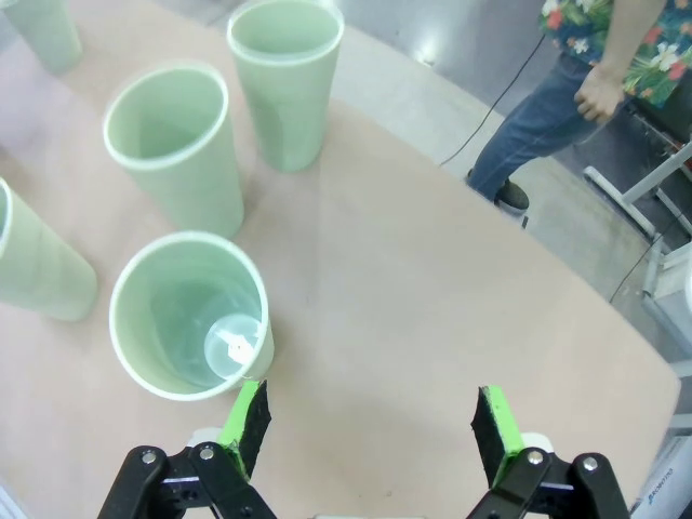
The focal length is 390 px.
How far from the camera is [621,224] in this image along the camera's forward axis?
1532 mm

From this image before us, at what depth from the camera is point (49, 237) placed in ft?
0.82

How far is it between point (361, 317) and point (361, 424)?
9.9 centimetres

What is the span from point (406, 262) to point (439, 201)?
0.08m

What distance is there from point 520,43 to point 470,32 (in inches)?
13.07

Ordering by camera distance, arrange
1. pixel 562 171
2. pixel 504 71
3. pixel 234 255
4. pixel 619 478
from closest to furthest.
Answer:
pixel 234 255 < pixel 619 478 < pixel 562 171 < pixel 504 71

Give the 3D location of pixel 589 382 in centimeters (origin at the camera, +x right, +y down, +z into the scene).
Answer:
(26.9, 12.1, 36.0)

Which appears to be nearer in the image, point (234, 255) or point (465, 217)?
point (234, 255)

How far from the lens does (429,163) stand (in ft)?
1.36

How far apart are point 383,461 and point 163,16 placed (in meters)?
0.66

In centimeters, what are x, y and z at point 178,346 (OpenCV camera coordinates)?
(-13.5, 6.0, 29.1)

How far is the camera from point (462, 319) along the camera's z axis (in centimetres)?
36.8

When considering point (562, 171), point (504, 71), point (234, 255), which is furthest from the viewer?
point (504, 71)

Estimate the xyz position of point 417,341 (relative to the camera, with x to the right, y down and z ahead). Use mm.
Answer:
(68, 65, 358)

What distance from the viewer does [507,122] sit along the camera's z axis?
3.237 ft

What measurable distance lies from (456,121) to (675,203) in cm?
141.0

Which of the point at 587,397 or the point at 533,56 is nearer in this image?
the point at 587,397

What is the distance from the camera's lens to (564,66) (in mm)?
673

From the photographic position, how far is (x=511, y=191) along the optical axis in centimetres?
140.6

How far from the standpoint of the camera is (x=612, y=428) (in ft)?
1.14

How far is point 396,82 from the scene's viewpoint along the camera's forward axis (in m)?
1.62

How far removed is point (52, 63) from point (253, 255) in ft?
1.46

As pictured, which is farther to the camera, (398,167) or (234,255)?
(398,167)
